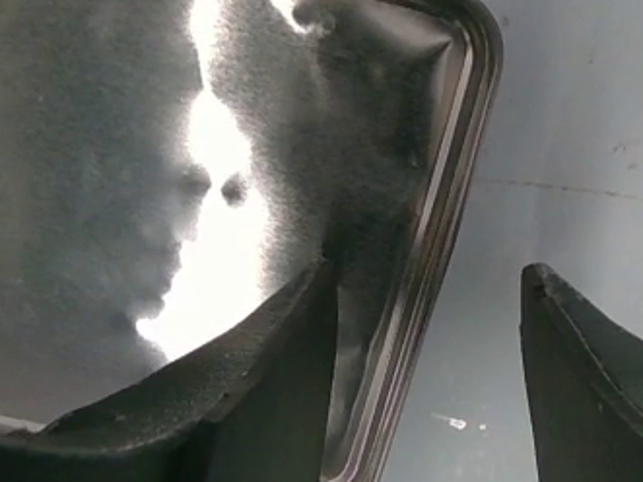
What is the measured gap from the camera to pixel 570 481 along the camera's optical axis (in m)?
0.098

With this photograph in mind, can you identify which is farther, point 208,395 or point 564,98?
point 564,98

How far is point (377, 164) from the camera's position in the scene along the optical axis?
0.149 m

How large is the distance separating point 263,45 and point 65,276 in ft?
0.207

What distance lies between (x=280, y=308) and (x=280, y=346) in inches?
0.66

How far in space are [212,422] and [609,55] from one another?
103 millimetres

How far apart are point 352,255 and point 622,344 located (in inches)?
2.71

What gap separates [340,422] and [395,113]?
68 mm

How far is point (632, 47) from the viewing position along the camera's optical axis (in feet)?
0.448

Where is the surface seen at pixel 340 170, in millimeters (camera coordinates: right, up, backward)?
(4, 14, -151)

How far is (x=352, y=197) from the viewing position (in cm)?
15.2

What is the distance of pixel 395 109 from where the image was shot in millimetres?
146

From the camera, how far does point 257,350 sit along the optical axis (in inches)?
3.99

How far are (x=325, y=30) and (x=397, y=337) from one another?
6.4 cm

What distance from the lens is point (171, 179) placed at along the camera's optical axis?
0.155m

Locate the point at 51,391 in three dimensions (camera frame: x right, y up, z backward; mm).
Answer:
(-57, -32, -173)

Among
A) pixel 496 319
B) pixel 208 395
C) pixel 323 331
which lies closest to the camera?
pixel 208 395

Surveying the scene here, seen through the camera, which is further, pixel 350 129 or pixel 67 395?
pixel 67 395

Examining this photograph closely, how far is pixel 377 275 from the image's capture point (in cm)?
15.7

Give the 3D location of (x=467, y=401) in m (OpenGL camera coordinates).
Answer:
(0.032, -0.035, -0.164)

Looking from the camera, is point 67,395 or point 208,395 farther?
point 67,395

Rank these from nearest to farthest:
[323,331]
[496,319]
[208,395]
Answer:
1. [208,395]
2. [323,331]
3. [496,319]

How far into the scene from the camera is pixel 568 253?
0.151 m
